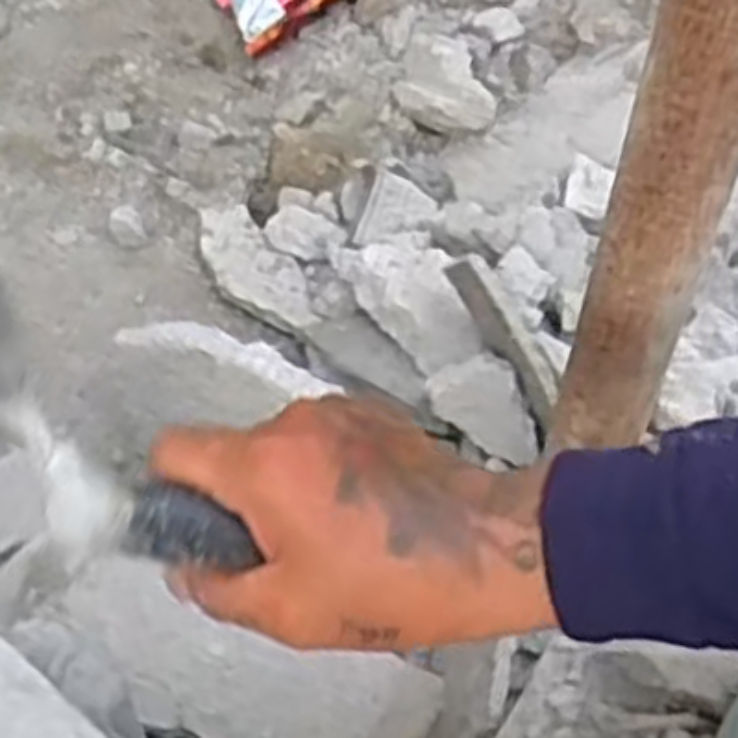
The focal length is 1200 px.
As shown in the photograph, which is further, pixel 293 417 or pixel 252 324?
pixel 252 324

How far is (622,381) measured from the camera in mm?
592

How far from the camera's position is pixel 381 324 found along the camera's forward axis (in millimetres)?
762

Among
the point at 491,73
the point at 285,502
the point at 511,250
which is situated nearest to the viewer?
the point at 285,502

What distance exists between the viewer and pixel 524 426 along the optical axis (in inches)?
28.12

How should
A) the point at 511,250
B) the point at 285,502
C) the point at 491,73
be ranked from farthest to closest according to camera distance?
1. the point at 491,73
2. the point at 511,250
3. the point at 285,502

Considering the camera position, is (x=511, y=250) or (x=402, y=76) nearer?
(x=511, y=250)

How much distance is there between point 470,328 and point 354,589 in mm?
376

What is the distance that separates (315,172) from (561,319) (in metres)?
0.235

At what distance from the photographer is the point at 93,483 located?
36.6 cm

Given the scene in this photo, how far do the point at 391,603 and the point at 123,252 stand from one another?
20.85 inches

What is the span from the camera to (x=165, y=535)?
374 mm

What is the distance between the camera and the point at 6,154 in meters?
0.898

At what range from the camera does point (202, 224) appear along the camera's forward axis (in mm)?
854

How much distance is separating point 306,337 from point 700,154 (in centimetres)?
36.4

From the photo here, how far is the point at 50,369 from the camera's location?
776 millimetres

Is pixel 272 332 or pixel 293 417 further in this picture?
pixel 272 332

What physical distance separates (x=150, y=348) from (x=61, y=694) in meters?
0.265

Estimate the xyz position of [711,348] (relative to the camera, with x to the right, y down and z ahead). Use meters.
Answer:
(0.190, -0.013, 0.686)

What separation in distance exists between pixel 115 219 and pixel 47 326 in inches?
3.99

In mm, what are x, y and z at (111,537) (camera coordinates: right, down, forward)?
(-78, 50, 367)

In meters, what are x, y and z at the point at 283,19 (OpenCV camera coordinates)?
(-0.070, -0.289, 0.969)

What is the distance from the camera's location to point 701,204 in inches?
19.53
